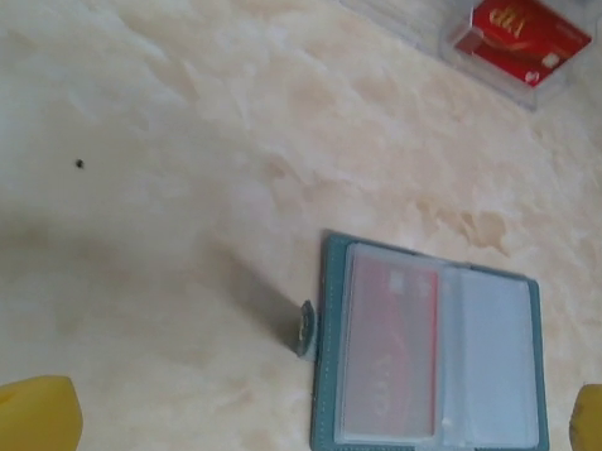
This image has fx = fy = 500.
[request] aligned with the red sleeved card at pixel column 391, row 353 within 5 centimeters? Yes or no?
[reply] No.
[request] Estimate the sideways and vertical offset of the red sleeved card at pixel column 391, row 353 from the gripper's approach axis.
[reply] The in-plane displacement from the gripper axis to the red sleeved card at pixel column 391, row 353 amounts to 3.3 centimeters to the right and 9.3 centimeters down.
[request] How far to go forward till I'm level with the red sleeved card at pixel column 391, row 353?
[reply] Along where the gripper points, the separation between its tips and the red sleeved card at pixel column 391, row 353 is 12.4 centimeters.
